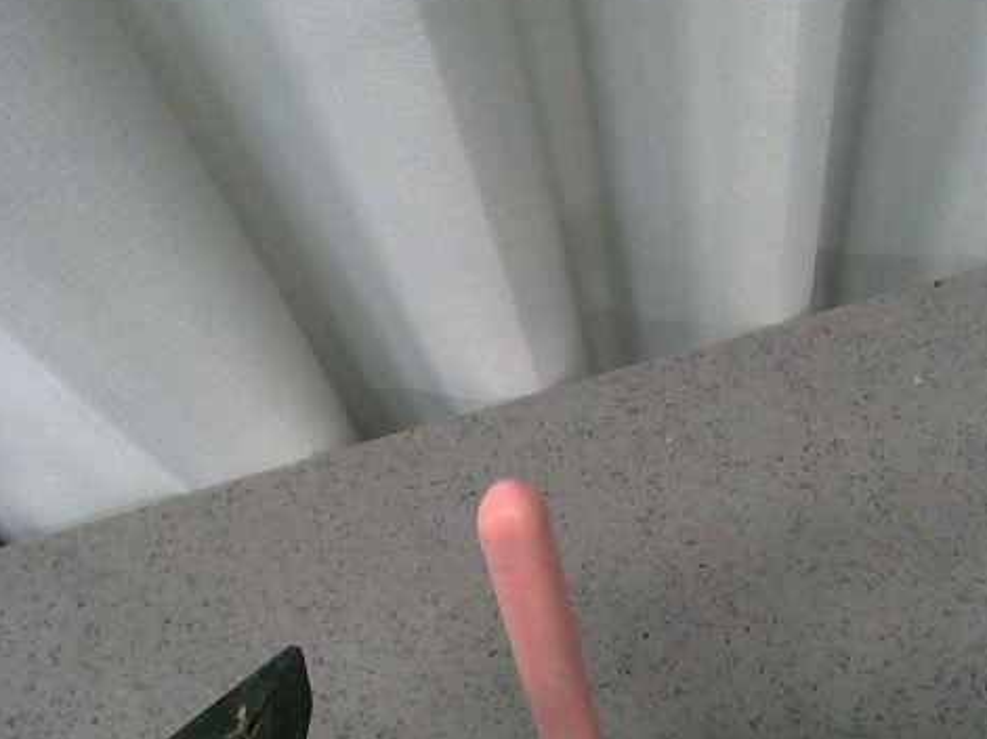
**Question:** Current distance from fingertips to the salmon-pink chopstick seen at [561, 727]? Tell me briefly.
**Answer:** The salmon-pink chopstick seen at [561, 727] sits 1.1 cm from the gripper's fingertips.

